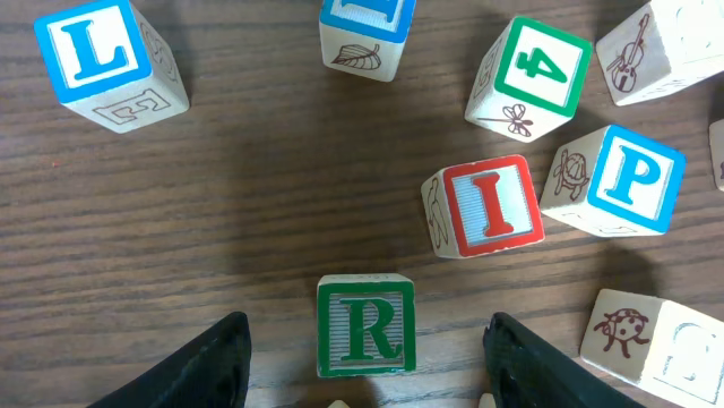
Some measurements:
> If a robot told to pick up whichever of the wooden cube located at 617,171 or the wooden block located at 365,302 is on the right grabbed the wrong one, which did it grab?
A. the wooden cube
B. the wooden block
B
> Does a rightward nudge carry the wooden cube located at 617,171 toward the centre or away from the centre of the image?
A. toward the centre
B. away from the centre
B
